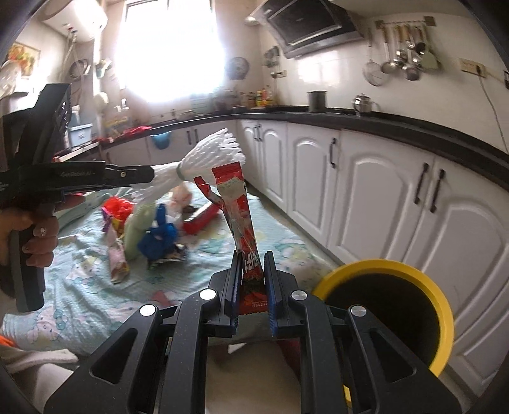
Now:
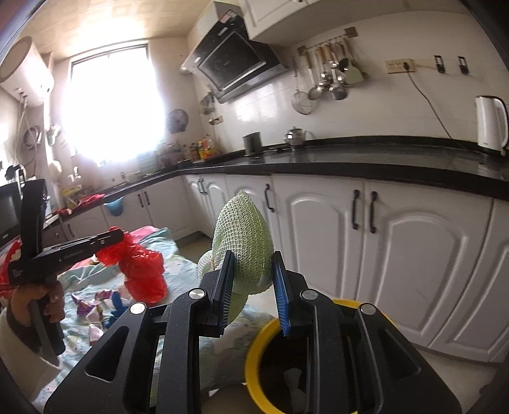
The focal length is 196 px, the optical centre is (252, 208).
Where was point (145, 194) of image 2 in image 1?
[195, 131]
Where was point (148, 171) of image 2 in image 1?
[200, 111]
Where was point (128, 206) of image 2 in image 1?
[175, 141]
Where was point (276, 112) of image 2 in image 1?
[344, 78]
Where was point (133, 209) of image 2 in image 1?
[179, 144]
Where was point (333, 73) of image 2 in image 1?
[408, 53]
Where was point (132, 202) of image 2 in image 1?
[180, 137]
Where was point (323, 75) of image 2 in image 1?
[398, 53]
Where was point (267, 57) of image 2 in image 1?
[343, 22]
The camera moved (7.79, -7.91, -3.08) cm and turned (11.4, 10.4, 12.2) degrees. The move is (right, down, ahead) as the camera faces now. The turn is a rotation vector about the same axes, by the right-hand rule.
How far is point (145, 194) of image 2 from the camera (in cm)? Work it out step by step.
In image 1: (195, 131)
Lens distortion: too large to triangulate
Depth ≈ 156.4 cm
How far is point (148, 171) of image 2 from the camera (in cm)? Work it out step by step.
In image 1: (200, 111)
Lens distortion: too large to triangulate
Depth ≈ 198.9 cm
